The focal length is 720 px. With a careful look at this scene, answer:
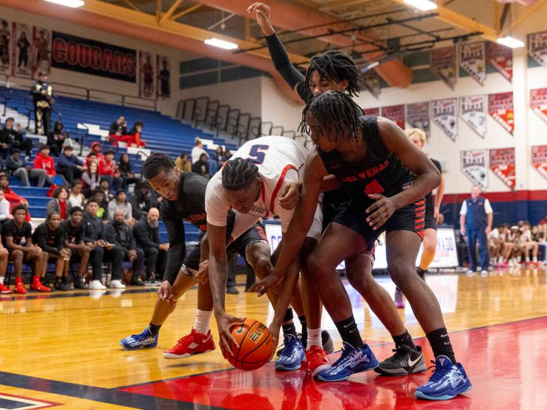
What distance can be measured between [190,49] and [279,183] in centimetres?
1893

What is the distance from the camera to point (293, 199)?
3526 millimetres

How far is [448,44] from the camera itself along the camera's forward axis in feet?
79.4

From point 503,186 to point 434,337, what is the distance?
21272mm

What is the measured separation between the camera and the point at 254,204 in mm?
3767

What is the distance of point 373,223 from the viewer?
3.20 meters

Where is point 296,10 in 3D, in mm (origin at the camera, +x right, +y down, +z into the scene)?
(653, -5478, 20130)

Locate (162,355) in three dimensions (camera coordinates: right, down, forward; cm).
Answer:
(-70, 95, 452)

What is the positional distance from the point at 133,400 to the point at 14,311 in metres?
4.71

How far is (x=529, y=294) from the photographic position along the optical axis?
933 centimetres

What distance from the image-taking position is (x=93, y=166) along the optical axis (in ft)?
45.7

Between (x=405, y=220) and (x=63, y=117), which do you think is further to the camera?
(x=63, y=117)

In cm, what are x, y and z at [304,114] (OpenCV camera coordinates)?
(15, -45, 358)

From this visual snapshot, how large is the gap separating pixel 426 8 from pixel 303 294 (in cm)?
1471

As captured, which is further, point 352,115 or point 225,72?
point 225,72

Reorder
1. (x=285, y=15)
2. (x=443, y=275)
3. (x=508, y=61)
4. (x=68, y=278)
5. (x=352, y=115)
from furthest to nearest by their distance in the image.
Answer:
(x=508, y=61) > (x=285, y=15) > (x=443, y=275) > (x=68, y=278) > (x=352, y=115)

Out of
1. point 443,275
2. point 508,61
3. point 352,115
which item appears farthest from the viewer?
point 508,61

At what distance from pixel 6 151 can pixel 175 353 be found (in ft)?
37.3

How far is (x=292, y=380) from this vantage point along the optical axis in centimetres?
367

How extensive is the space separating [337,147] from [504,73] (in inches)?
847

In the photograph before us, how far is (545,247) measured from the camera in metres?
21.7

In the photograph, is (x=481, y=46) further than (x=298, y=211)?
Yes

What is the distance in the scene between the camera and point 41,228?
415 inches
